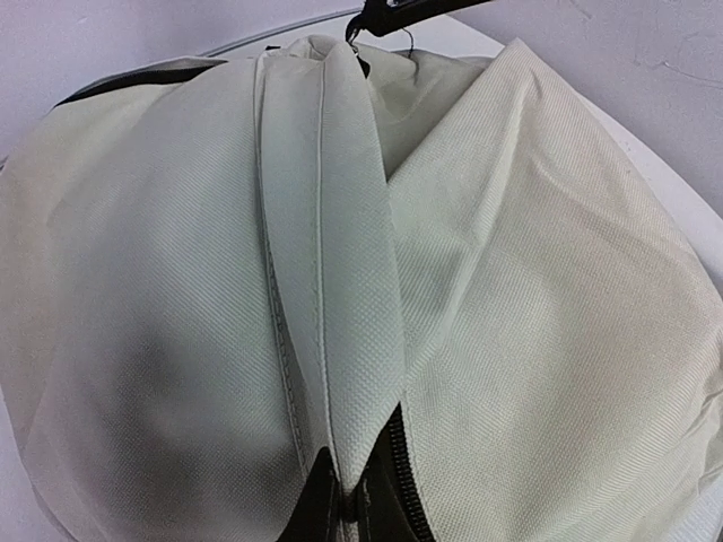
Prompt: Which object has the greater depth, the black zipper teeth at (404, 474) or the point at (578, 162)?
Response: the point at (578, 162)

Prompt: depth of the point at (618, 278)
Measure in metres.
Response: approx. 0.117 m

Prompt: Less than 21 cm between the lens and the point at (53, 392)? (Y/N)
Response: Y

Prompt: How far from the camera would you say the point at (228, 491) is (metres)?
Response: approx. 0.101 m

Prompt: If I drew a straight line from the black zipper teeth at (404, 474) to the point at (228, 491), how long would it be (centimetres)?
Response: approx. 5.5 cm

